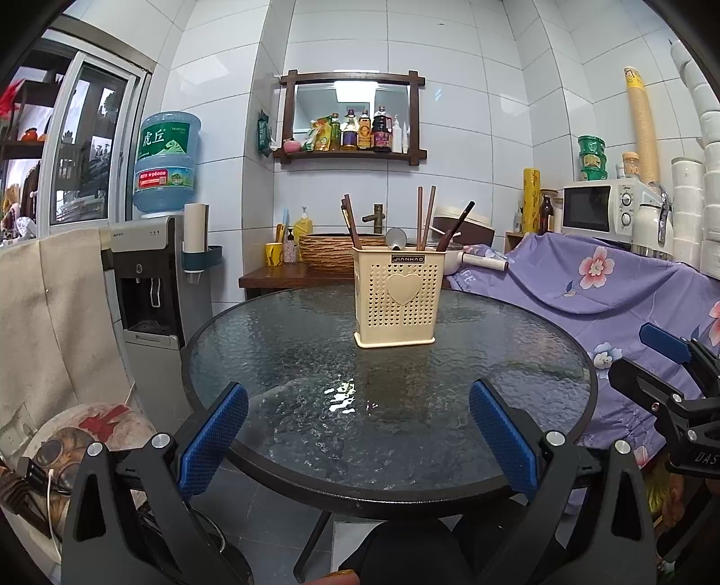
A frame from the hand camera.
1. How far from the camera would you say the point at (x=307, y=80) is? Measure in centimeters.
~110.8 cm.
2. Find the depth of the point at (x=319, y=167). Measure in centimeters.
~129.0 cm.
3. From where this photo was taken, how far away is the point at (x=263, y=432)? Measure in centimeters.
~24.2 cm.
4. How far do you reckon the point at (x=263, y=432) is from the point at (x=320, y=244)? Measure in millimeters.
~828 mm.
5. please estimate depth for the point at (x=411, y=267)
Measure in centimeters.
~41.0 cm.
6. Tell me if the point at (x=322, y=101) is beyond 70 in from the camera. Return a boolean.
False
